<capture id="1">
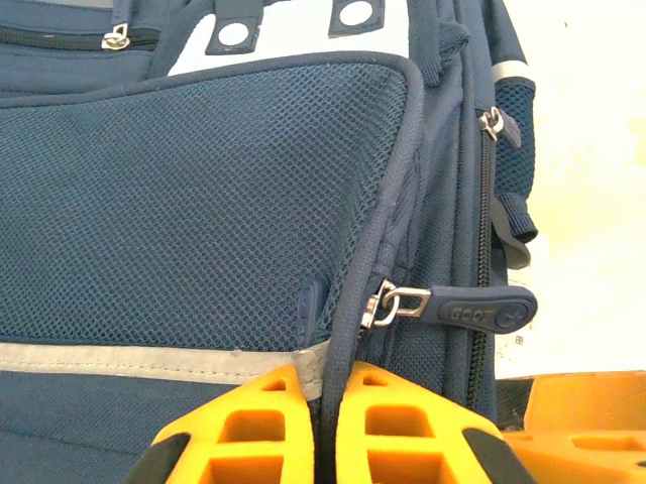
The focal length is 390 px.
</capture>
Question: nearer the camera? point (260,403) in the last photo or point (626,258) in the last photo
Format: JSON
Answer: {"estimate": "point (260,403) in the last photo"}

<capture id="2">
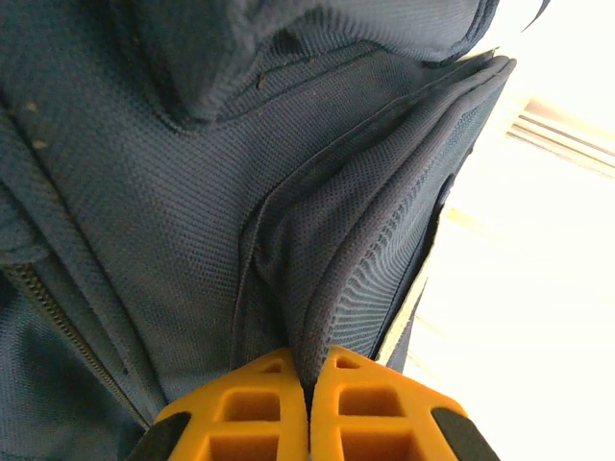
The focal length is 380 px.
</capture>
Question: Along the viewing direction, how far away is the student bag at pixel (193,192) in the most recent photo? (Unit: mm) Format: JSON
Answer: {"estimate_mm": 73}

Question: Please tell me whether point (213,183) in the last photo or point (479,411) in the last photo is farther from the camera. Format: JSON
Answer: {"estimate": "point (479,411) in the last photo"}

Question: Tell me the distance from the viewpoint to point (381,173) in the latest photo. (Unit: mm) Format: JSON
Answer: {"estimate_mm": 93}

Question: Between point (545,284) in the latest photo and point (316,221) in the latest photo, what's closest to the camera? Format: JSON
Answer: {"estimate": "point (316,221) in the latest photo"}

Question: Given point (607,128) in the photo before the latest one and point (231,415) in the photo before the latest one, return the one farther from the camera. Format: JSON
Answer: {"estimate": "point (607,128) in the photo before the latest one"}

